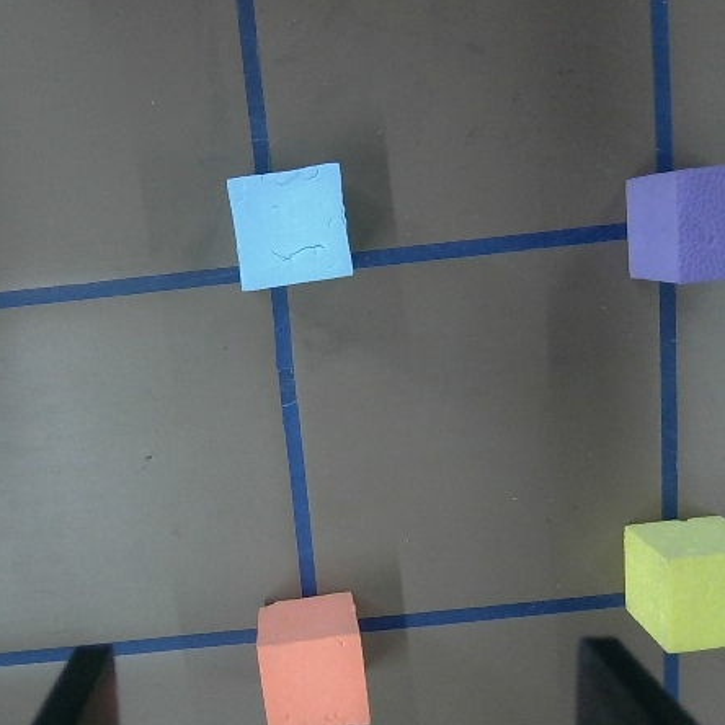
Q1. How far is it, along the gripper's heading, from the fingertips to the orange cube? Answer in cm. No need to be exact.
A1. 27

